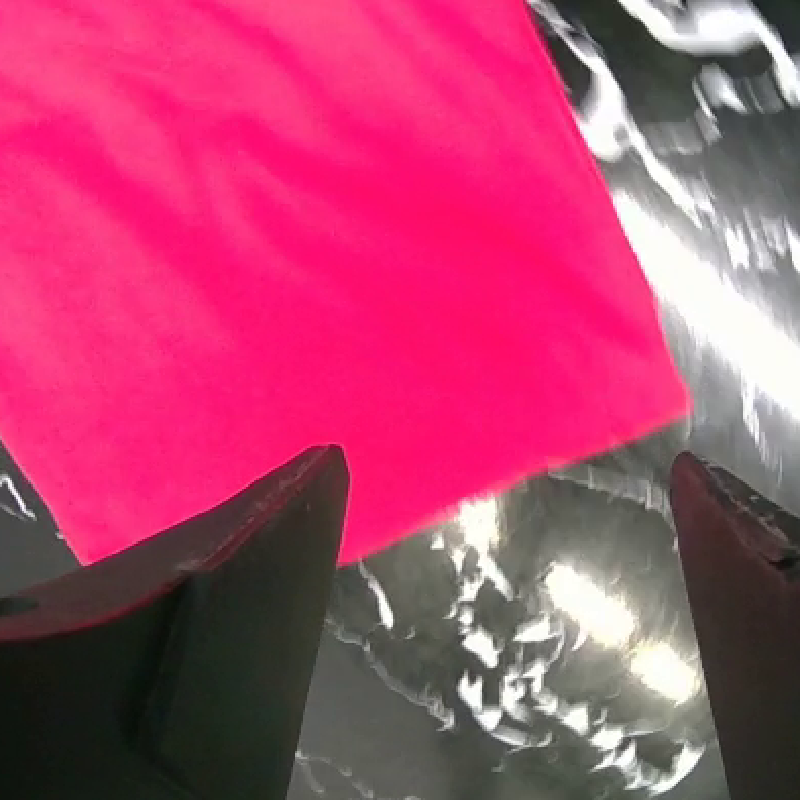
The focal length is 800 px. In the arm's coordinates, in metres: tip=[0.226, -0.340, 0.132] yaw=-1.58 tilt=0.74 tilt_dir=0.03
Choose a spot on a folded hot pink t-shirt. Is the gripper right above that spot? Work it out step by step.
Folded hot pink t-shirt: pixel (269, 204)
Where the gripper would land: (523, 390)
Error right in the picture ≈ -0.080 m
Error up in the picture ≈ 0.057 m
Picture right, in the arm's axes = (cos(yaw), sin(yaw)) = (cos(-1.58), sin(-1.58)) = (-0.009, -1.000)
Picture up, in the arm's axes = (-sin(yaw), cos(yaw)) = (1.000, -0.009)
Move = error right × picture right + error up × picture up = -0.080 × (-0.009, -1.000) + 0.057 × (1.000, -0.009) = (0.058, 0.079) m
Target = tip + move = (0.226, -0.340) + (0.058, 0.079) = (0.284, -0.261) m
Distance to move = √(0.058² + 0.079²) = 0.098 m
Lined up (within 0.02 m)? 0.098 ≥ 0.02, so no
